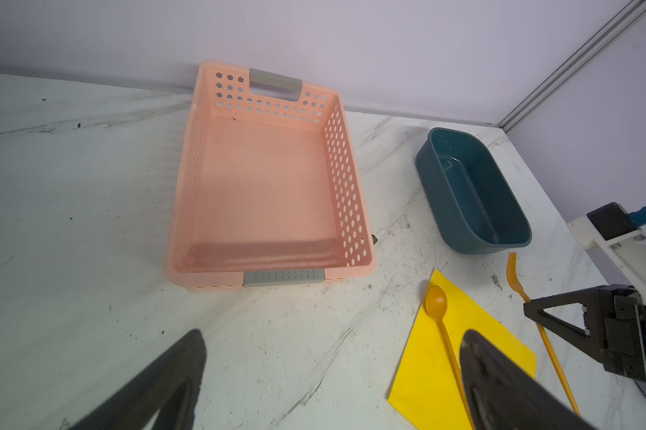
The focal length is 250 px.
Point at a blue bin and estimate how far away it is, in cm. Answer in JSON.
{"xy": [481, 220], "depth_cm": 52.0}
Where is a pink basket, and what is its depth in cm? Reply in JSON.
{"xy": [270, 220], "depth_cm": 35.9}
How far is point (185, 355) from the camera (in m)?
0.082
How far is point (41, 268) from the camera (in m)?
0.252
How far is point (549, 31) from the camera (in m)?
0.568
